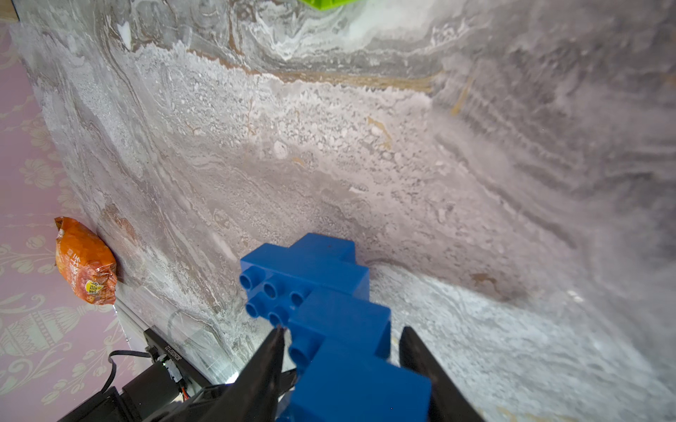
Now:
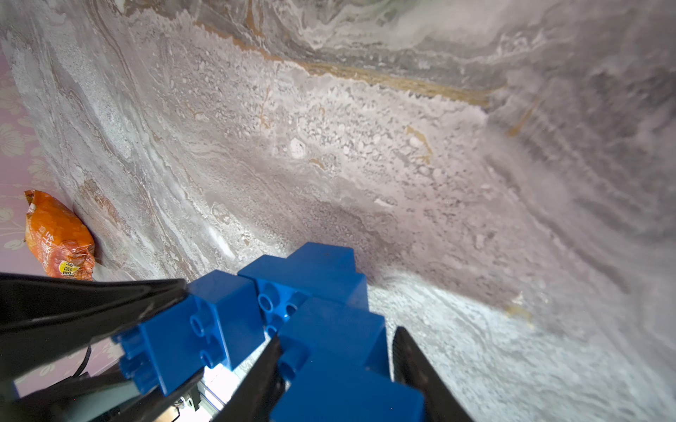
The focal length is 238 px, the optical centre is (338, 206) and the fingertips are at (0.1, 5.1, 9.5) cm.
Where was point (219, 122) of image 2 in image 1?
[214, 134]
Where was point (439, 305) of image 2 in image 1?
[416, 281]
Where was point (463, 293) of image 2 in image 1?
[434, 267]
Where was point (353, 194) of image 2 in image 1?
[331, 186]
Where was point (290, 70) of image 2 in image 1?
[268, 81]
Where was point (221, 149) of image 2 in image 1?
[217, 159]
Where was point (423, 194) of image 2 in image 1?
[389, 178]
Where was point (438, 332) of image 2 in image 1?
[419, 309]
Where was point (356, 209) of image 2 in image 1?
[334, 199]
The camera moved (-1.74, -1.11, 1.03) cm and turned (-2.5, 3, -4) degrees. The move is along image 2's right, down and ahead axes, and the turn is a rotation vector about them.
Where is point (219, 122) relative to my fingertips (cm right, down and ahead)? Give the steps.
In image 1: (214, 134)
Lens distortion: small
Without the rotation = (214, 134) rotated by (2.5, -3, 4) degrees = (202, 111)
Parallax in x = 202 - 219 = -17 px
Pixels from centre = 202 - 338 = -136 px
Depth = (focal length * move right - pixels from centre * move ahead) / parallax = (238 * (-1.74) - (-136) * 1.03) / (-17) = (-414.12 - (-140.08)) / (-17) = -274.04 / (-17) = 16.1 cm
Right of the camera ≈ -8.0 cm
Down from the camera ≈ -5.3 cm
From the fingertips = (right, down, depth) - fingertips = (-8.0, -5.3, 16.1) - (0.1, 5.1, 9.5) = (-8.1, -10.4, 6.6) cm
Between the fingers? no
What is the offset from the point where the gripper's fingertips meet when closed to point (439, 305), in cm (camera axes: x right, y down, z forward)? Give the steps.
In image 1: (416, 281)
Lens distortion: small
Without the rotation = (416, 281) rotated by (2.5, -3, 4) degrees = (397, 273)
Parallax in x = 397 - 439 = -42 px
Pixels from centre = 397 - 338 = 59 px
Depth = (focal length * move right - pixels from centre * move ahead) / parallax = (238 * (-1.74) - 59 * 1.03) / (-42) = (-414.12 - 60.77) / (-42) = -474.89 / (-42) = 11.3 cm
Right of the camera ≈ 4.8 cm
Down from the camera ≈ 4.4 cm
From the fingertips = (right, down, depth) - fingertips = (4.8, 4.4, 11.3) - (0.1, 5.1, 9.5) = (4.7, -0.7, 1.8) cm
Between the fingers? no
